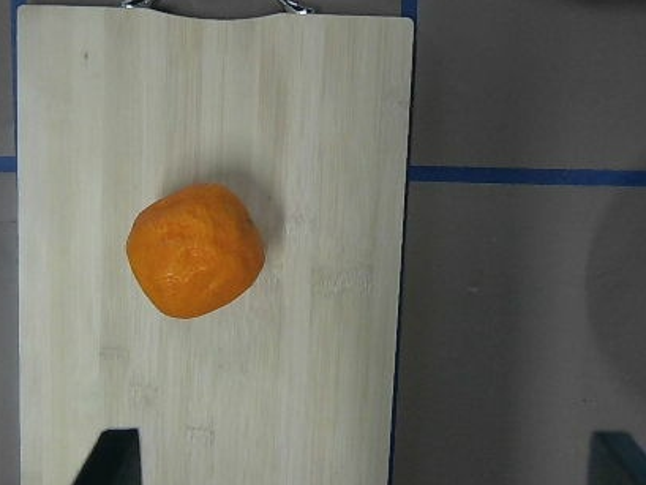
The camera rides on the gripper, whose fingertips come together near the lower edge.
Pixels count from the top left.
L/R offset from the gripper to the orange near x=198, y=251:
0.07 meters to the left
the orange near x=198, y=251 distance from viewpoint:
0.39 meters
